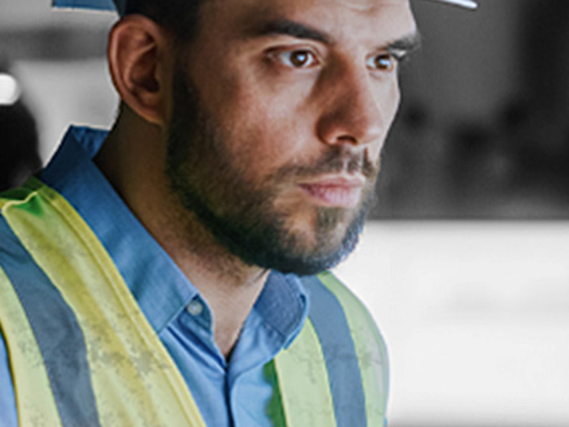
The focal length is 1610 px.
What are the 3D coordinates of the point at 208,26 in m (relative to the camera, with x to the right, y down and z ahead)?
(-0.05, -0.12, 1.06)

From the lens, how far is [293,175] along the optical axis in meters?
1.06

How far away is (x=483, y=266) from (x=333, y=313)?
160 cm

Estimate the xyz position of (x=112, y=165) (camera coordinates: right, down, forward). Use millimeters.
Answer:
(-116, -32, 1117)

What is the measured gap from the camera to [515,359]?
9.05 feet

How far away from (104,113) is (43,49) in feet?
0.52

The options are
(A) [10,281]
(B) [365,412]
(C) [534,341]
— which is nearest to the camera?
(A) [10,281]

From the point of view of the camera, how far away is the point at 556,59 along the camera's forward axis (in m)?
3.23

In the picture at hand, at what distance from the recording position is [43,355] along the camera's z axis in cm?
98

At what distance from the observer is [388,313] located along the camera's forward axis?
9.21ft

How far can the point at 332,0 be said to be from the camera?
1048 mm

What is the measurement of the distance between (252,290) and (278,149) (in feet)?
0.40

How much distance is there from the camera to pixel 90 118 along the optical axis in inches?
119

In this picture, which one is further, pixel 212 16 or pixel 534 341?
pixel 534 341

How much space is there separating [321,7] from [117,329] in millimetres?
243

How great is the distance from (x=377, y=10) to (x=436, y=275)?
1.77 metres

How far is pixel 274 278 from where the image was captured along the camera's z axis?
117 centimetres

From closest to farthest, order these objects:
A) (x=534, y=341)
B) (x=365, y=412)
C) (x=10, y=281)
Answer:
(x=10, y=281), (x=365, y=412), (x=534, y=341)

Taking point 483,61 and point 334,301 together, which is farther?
point 483,61

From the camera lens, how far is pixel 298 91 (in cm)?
105

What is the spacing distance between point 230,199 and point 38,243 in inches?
4.9

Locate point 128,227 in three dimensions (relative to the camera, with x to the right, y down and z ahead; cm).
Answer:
(-10, 1, 108)

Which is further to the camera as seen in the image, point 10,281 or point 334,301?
point 334,301
